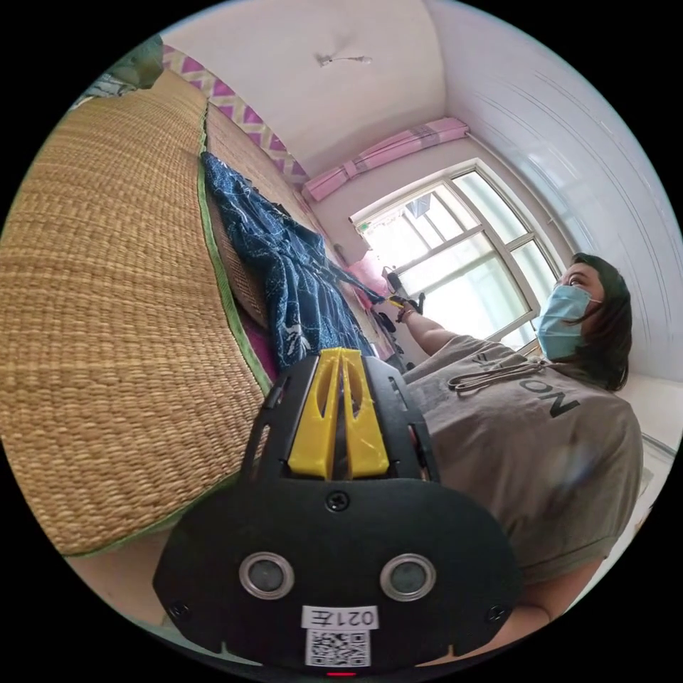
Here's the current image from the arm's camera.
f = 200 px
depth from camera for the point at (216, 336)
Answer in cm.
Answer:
25.2 centimetres
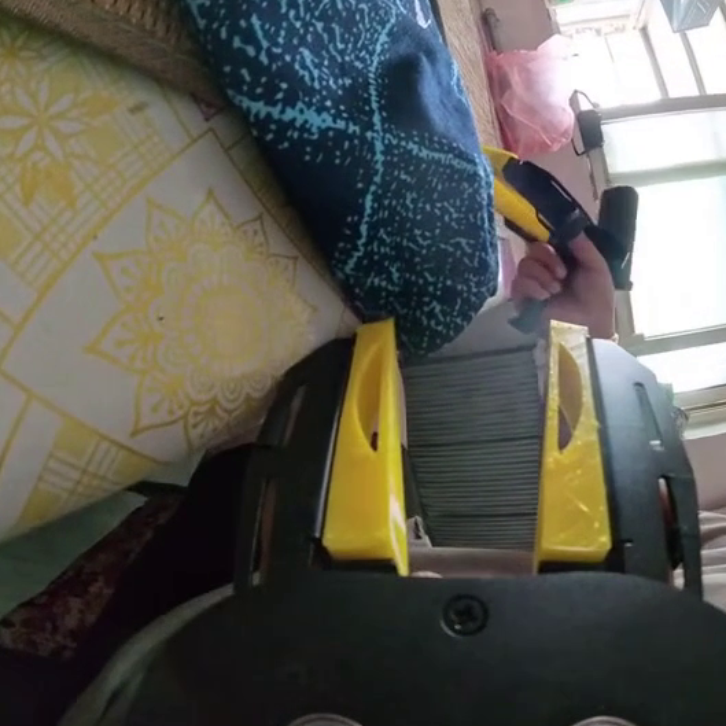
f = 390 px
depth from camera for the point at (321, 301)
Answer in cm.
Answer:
22.6 centimetres
